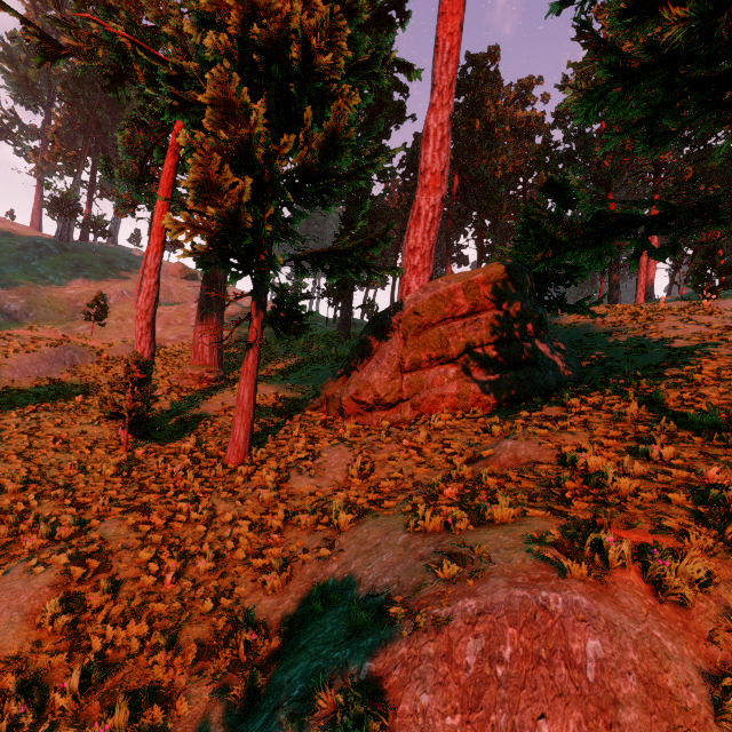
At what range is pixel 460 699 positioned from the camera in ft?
9.98

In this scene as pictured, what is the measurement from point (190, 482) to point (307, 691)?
26.4ft

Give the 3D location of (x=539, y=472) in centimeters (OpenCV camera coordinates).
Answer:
(336, 208, 711)

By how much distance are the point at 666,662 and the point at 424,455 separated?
276 inches

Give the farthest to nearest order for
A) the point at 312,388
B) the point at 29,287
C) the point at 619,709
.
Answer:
1. the point at 29,287
2. the point at 312,388
3. the point at 619,709

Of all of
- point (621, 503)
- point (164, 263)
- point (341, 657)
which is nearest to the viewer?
point (341, 657)

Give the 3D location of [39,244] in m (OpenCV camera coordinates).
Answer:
(-50.77, -18.94, 56.91)

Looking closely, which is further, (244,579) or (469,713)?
(244,579)

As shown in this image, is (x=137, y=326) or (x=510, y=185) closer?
(x=137, y=326)

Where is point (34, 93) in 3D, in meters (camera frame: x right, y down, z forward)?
(-70.06, -57.72, 77.44)

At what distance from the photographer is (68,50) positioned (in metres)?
20.8

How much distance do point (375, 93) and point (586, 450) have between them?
148 ft

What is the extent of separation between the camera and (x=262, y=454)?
11.5 meters

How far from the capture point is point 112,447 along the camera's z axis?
1341 cm

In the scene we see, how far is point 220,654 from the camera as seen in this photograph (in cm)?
478

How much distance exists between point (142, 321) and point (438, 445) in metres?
12.7

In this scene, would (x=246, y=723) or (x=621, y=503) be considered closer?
(x=246, y=723)

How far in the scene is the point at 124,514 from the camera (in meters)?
8.47

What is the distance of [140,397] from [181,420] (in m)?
4.26

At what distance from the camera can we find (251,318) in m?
11.9

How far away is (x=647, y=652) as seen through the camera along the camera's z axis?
9.80 feet

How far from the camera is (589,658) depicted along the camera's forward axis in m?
2.98

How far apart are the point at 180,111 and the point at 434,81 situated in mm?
10867
